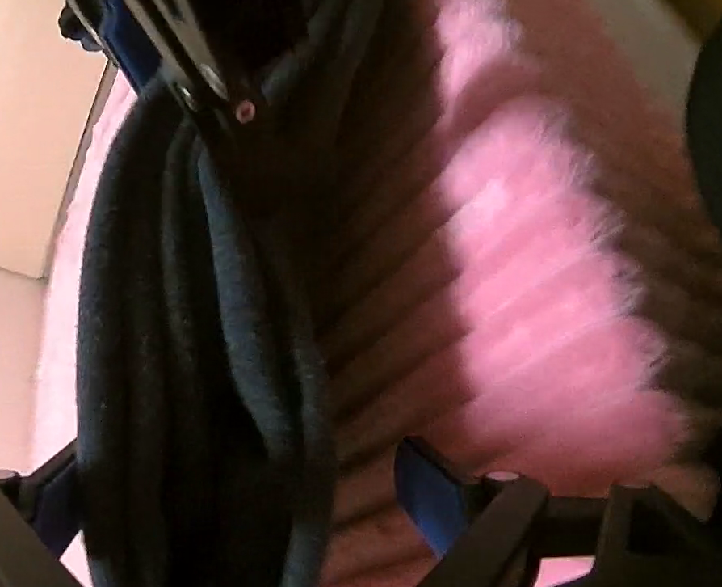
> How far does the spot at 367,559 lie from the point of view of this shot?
15 cm
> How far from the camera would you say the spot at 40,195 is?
124 cm
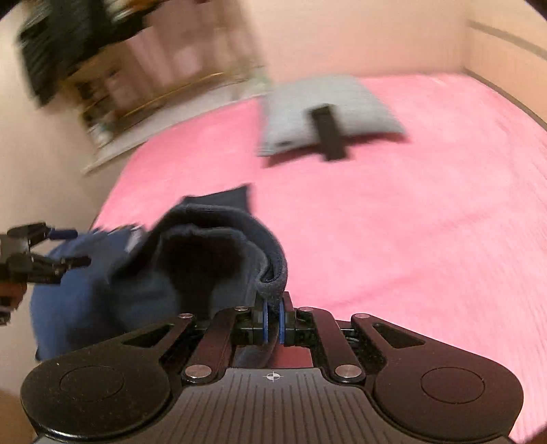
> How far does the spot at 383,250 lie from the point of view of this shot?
39 cm
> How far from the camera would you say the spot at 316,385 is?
5 cm
